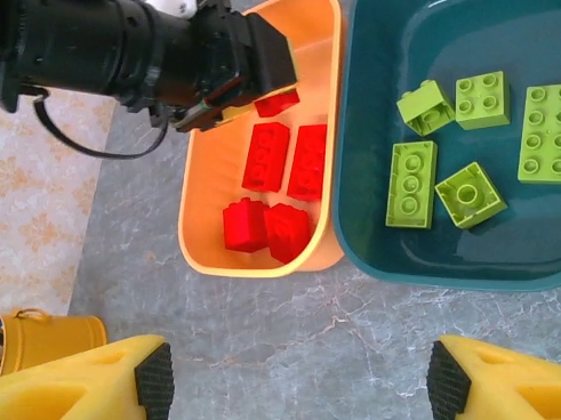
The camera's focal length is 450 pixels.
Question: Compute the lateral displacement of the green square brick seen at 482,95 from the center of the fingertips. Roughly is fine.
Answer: Close to 12 centimetres right.

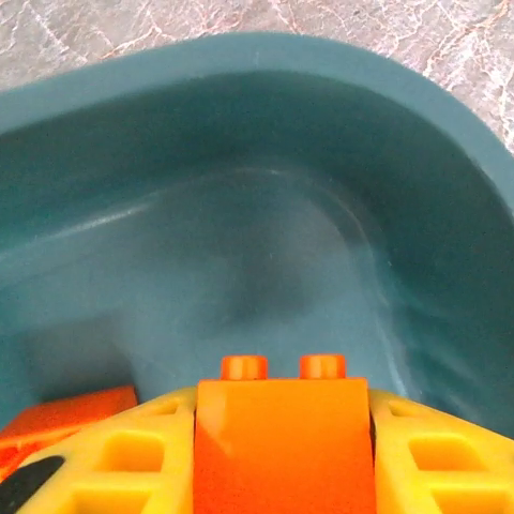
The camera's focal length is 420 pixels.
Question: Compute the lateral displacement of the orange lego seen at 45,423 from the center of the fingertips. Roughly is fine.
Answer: Close to 6 centimetres left.

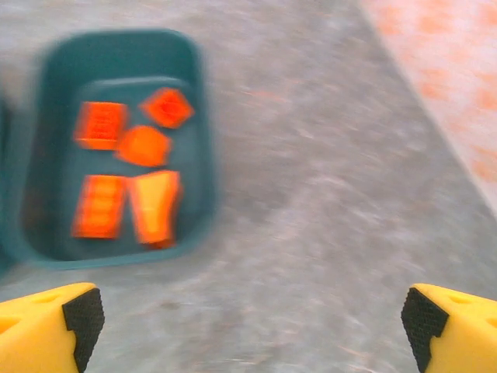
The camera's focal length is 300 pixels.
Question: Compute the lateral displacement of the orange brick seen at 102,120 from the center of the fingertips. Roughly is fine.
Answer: Close to 16 centimetres left.

